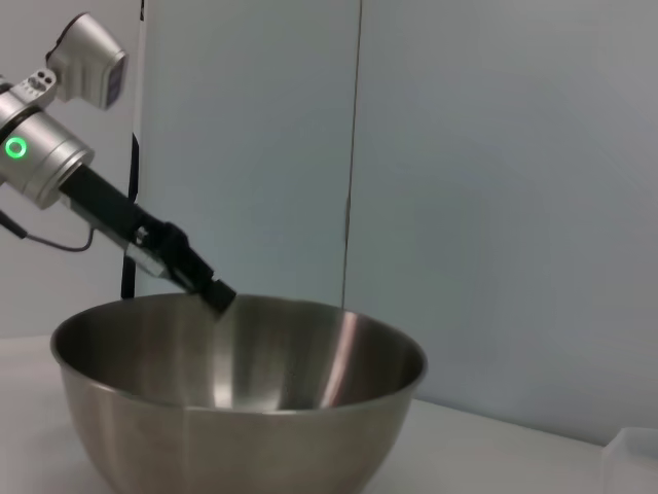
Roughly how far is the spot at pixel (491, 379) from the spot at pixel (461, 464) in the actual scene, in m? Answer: 0.156 m.
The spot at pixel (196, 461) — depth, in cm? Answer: 27.9 cm.
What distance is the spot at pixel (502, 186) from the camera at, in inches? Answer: 23.8 in.
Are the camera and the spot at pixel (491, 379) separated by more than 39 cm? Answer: Yes.
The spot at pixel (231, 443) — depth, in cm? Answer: 27.5 cm.
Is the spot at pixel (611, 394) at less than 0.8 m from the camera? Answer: Yes.
